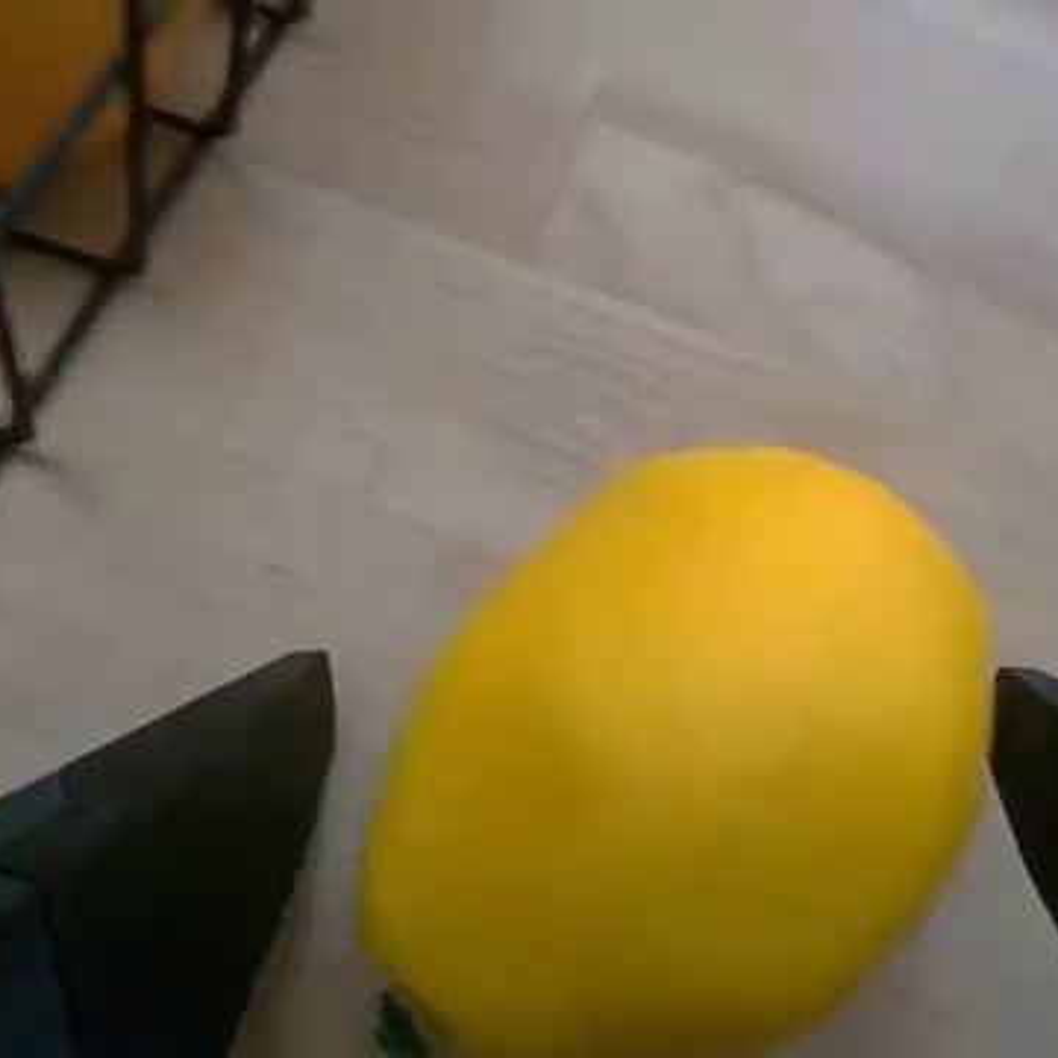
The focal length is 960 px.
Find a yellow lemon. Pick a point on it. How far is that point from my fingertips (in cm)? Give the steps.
Where the fingertips would meet: pixel (675, 699), depth ≈ 10.9 cm
Yellow lemon: pixel (680, 739), depth ≈ 7.0 cm
Forward = object depth - fingertip depth = 7.0 - 10.9 = -3.9 cm
Right of the fingertips ≈ -0.3 cm
Down from the fingertips ≈ -0.4 cm
Distance = √(forward² + right² + down²) = √((-3.9)² + (-0.3)² + (-0.4)²) = 3.9 cm
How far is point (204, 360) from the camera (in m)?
0.130
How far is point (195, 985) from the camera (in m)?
0.077
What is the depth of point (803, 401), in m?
0.144
